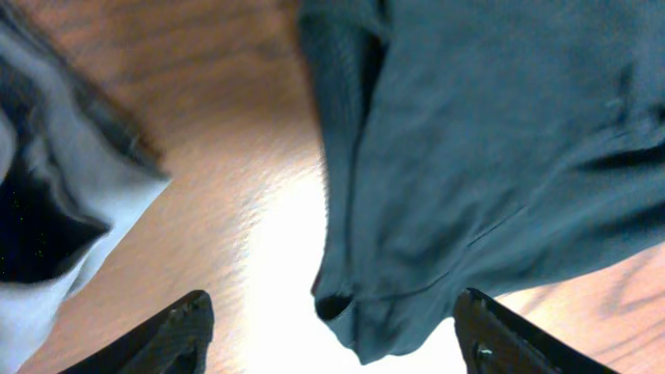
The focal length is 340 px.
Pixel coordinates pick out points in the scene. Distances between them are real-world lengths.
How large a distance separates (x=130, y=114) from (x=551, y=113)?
21.3cm

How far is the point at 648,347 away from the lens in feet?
0.784

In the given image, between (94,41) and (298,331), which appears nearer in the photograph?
(94,41)

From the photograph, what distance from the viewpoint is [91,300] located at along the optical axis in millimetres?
159

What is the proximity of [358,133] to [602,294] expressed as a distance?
7.83 inches

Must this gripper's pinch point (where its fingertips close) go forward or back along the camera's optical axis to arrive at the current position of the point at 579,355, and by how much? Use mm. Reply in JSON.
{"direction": "back", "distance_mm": 37}

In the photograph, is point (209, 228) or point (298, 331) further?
point (298, 331)

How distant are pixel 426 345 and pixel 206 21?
0.684ft

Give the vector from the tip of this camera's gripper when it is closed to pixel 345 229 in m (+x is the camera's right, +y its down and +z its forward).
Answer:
(0.006, -0.012, 0.082)

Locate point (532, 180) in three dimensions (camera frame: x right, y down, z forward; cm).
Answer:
(11.2, -0.4, 19.0)

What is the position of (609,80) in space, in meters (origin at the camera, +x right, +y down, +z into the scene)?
(0.155, -0.060, 0.188)

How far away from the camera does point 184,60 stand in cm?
14.7

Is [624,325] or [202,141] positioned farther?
[624,325]

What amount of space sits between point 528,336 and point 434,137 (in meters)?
0.125

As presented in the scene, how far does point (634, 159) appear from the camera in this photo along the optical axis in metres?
0.201

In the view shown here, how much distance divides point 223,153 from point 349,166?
2.40 inches

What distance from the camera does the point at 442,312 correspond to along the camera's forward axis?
0.648ft

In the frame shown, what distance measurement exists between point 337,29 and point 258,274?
126 millimetres

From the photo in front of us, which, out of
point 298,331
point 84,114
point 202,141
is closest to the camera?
point 84,114

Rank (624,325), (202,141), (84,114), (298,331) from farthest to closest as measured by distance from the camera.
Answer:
1. (624,325)
2. (298,331)
3. (202,141)
4. (84,114)

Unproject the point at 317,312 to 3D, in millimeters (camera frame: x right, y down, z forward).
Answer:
(-10, 68, 184)

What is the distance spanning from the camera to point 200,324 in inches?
3.47

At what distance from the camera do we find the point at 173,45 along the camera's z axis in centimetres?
14.5

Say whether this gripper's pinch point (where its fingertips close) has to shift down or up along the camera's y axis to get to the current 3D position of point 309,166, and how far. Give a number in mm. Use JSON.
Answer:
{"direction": "up", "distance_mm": 44}

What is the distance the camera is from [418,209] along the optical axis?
18.2 cm

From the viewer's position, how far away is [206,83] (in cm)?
15.1

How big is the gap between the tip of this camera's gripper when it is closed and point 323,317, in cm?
9.8
